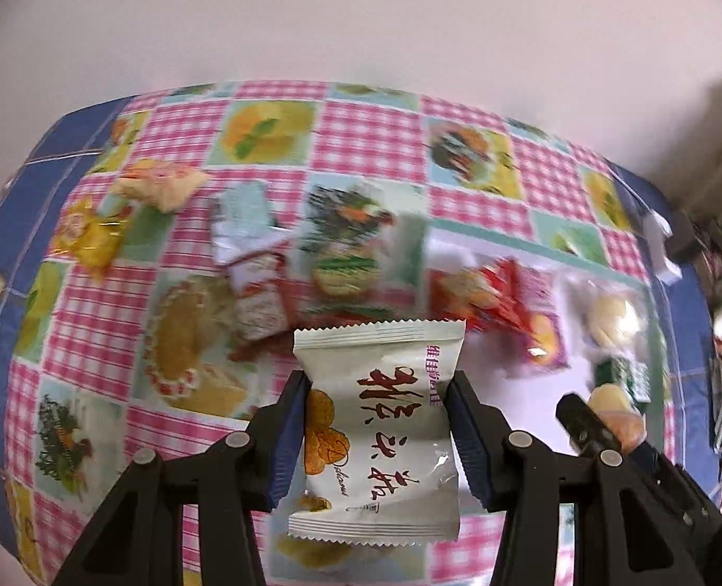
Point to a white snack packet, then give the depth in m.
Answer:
(379, 434), 0.096 m

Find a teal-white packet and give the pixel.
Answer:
(243, 214)

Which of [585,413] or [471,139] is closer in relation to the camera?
[585,413]

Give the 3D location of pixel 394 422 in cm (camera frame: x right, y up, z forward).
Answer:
(1.0, -4.2, 9.8)

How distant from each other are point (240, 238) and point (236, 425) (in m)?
0.146

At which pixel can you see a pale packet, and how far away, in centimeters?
(161,185), 24.7 centimeters

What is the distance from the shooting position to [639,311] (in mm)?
278

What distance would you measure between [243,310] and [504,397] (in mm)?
215

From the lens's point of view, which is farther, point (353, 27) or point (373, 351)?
point (353, 27)

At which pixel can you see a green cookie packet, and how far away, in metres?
[345, 272], 0.246 metres

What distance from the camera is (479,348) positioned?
0.817 feet

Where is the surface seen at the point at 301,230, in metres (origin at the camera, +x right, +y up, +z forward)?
(-0.053, 0.055, 0.281)

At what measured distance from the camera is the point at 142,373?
21.3cm

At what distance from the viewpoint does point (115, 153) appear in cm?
30.9

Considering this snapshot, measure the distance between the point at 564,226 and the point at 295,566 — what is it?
436mm

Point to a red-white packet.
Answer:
(258,298)

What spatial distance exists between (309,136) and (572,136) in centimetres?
41.4

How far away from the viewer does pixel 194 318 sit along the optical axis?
238mm

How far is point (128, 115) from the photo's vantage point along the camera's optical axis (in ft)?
1.079

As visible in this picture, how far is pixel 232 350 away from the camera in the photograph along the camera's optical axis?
23.2cm

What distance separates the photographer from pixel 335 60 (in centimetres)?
34.5

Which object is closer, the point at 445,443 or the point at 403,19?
the point at 445,443

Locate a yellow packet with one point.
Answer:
[91,240]
